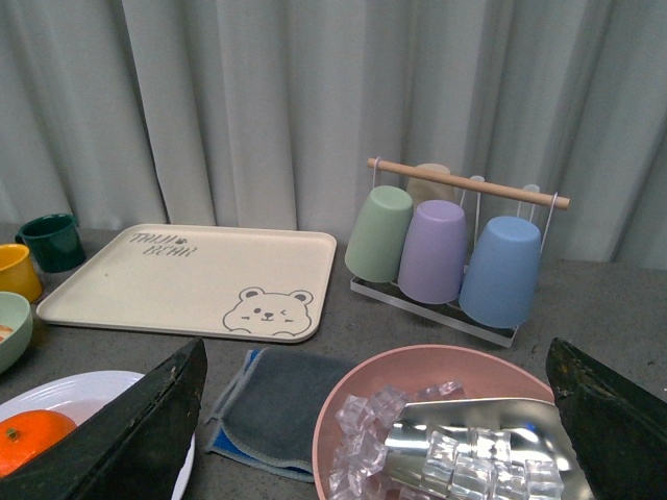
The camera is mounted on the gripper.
<question>How much distance lies between the cup rack near (469, 184) and the plate near (93, 391), point to point?</question>
<answer>46.9cm.</answer>
<question>The cup rack near (469, 184) vs the plate near (93, 391): is the first one nearer the camera?</question>
<answer>Nope.</answer>
<question>Who's farther from the camera here, the spot at (486, 374) or the spot at (547, 330)?</question>
<answer>The spot at (547, 330).</answer>
<question>I need to know which is nearer the camera, the spot at (237, 100) or the spot at (288, 438).</question>
<answer>The spot at (288, 438).</answer>
<question>Compare the depth of the spot at (85, 175) and the spot at (158, 274). Which is farther?</question>
<answer>The spot at (85, 175).</answer>
<question>If I drew a straight line from the spot at (85, 175) to the spot at (312, 249), how long would it be?</question>
<answer>42.5cm.</answer>
<question>Work out how far the spot at (312, 249) is from the camera's viewpoint.</question>
<answer>69.4cm.</answer>
